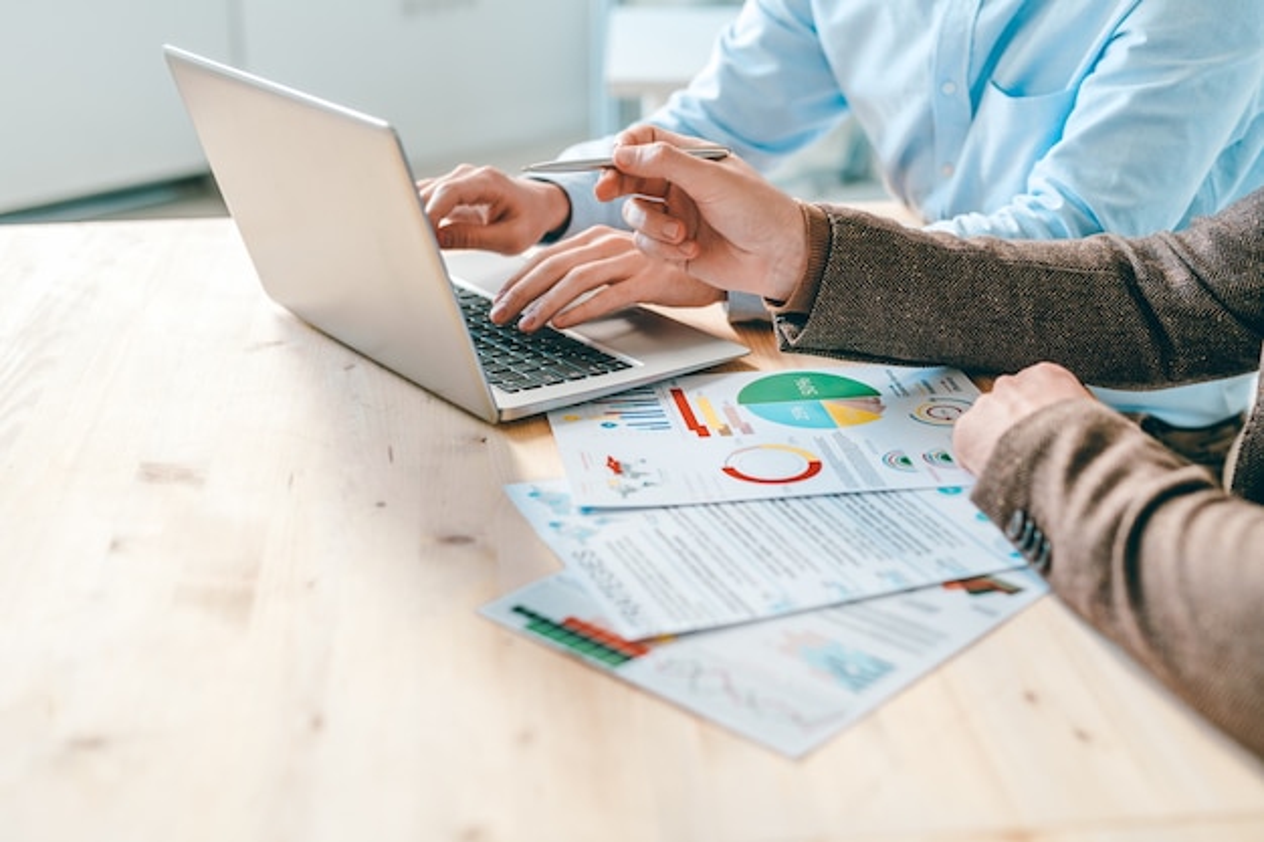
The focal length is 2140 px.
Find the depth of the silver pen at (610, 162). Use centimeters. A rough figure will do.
136 centimeters
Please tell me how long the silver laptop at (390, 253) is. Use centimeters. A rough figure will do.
36 centimeters
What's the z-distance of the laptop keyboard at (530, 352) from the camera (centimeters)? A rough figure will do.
141 centimeters
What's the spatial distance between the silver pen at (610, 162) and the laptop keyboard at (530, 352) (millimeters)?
142 millimeters
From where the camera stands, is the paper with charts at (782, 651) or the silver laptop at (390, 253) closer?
The paper with charts
